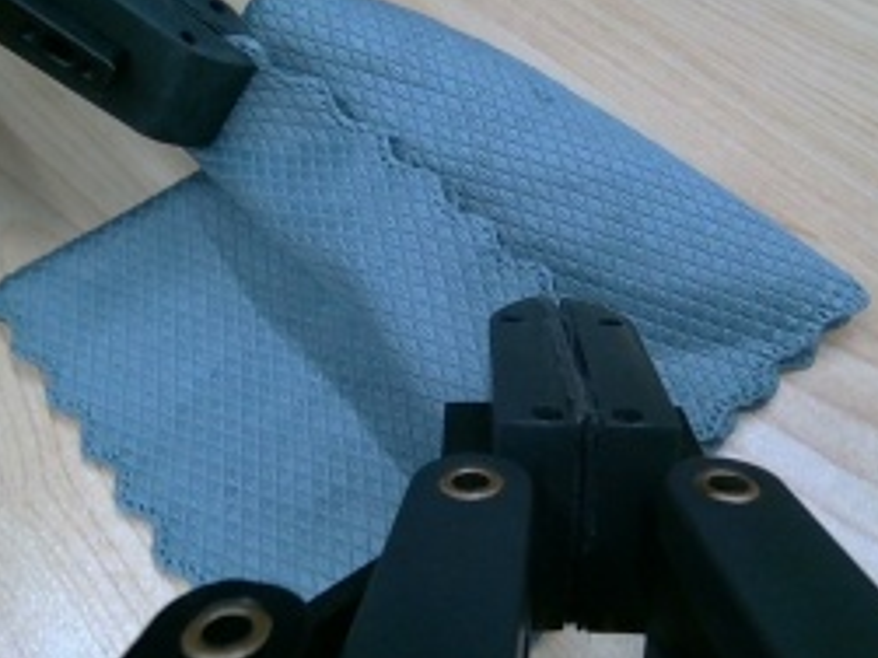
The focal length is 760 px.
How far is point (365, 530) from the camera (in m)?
0.12
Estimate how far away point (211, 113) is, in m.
0.14
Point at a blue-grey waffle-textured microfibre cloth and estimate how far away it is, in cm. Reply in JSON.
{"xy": [250, 330], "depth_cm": 15.4}
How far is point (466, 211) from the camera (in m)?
0.13
